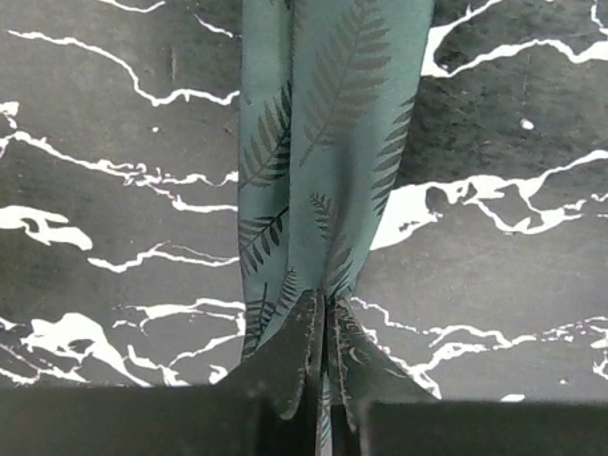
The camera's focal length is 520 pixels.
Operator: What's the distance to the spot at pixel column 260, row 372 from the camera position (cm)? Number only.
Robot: 8.7
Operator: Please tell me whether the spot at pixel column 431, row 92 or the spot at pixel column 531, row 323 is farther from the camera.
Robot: spot at pixel column 531, row 323
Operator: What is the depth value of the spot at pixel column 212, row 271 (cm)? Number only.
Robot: 17.7
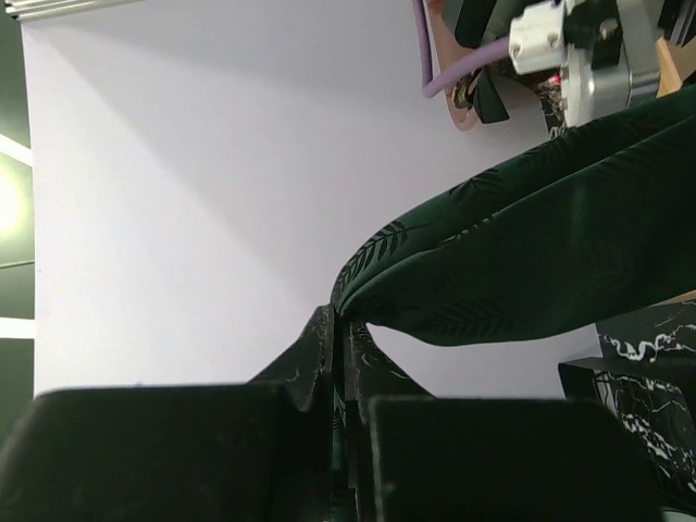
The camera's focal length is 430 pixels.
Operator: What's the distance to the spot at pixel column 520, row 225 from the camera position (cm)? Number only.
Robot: 13.0
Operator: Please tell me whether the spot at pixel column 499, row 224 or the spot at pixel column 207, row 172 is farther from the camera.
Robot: spot at pixel column 207, row 172
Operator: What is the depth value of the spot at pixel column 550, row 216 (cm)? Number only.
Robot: 13.0
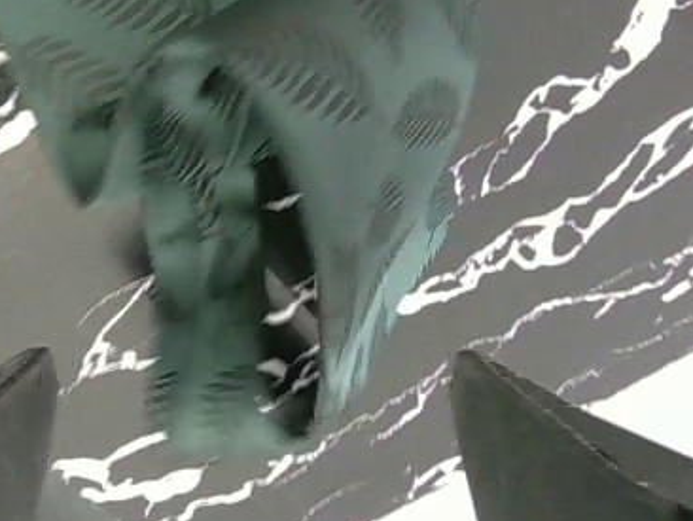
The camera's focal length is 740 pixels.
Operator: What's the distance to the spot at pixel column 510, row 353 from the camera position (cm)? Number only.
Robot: 30.2
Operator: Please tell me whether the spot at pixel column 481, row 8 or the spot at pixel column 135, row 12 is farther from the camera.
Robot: spot at pixel column 481, row 8
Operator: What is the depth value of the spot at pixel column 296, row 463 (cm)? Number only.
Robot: 29.5
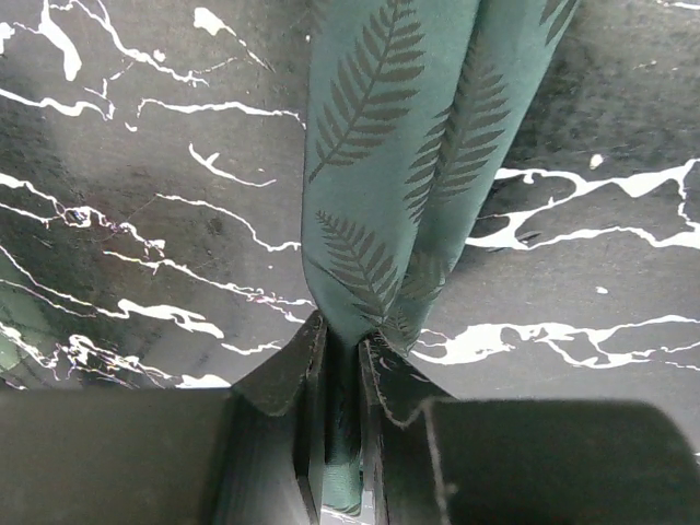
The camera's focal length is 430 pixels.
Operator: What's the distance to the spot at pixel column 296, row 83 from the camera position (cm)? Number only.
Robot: 10.4
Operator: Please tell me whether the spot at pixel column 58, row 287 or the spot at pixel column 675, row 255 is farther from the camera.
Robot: spot at pixel column 58, row 287
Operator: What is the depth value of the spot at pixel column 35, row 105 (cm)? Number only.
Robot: 13.2
